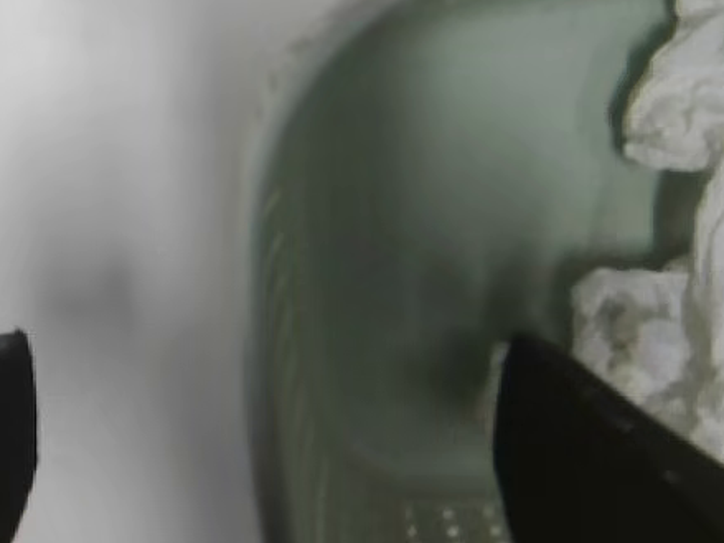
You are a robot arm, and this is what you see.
Q: What distance is the paper at 708,256 from the robot's fingertips?
A: About 114mm.
